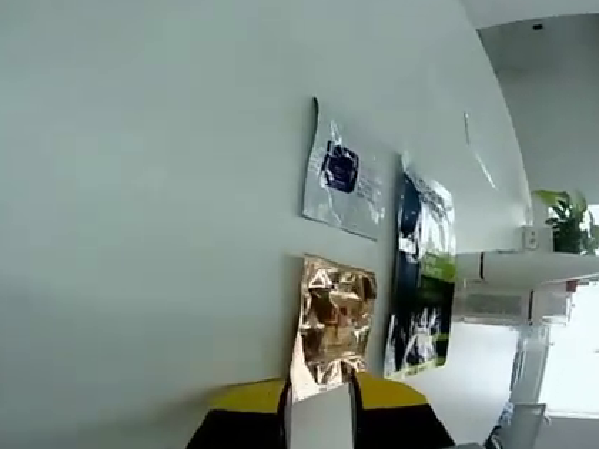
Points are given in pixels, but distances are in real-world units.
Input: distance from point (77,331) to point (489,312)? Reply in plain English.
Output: Around 282mm, point to point.
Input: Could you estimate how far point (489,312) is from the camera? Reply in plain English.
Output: Roughly 218mm.
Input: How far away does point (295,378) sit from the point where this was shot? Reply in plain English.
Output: Depth: 119mm.
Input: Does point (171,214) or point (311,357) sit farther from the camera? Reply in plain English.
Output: I think point (311,357).
